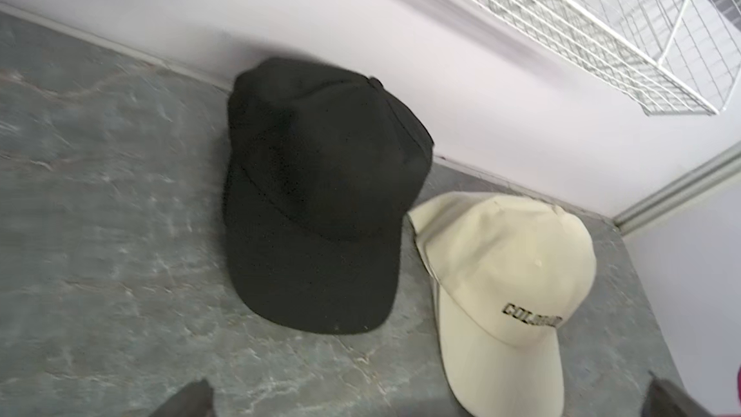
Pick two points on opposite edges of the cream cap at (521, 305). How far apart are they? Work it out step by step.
Actual span ≈ 17.3 cm
Edges: (436, 325), (590, 290)
Span in the image = √((590 - 436)² + (325 - 290)²) = 158 px
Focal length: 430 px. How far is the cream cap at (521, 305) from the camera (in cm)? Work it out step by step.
Depth = focal length · actual span / span in the image = 430 · 17.3 / 158 = 47.1 cm
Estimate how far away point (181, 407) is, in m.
0.084
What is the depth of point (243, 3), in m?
0.433
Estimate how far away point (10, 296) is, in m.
0.277
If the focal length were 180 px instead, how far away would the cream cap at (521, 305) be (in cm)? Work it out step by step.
Depth = focal length · actual span / span in the image = 180 · 17.3 / 158 = 19.7 cm
